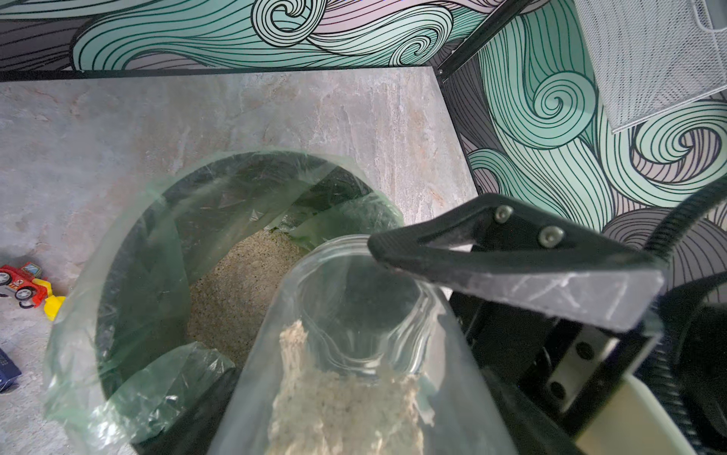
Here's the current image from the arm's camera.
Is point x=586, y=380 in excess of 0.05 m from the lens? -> yep
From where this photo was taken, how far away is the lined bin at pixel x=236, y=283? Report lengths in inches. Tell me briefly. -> In this image, the depth of the lined bin at pixel x=236, y=283 is roughly 13 in.
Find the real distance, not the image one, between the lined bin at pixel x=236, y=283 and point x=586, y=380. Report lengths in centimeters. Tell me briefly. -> The distance separating the lined bin at pixel x=236, y=283 and point x=586, y=380 is roughly 34 cm.
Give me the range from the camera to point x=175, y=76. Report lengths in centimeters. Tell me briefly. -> In this image, the depth of point x=175, y=76 is roughly 37 cm.
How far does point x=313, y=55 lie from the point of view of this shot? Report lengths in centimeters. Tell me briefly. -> Point x=313, y=55 lies at roughly 48 cm from the camera.
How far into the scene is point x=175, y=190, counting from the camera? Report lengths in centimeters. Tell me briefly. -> Along the camera's viewing axis, point x=175, y=190 is 14 cm out.
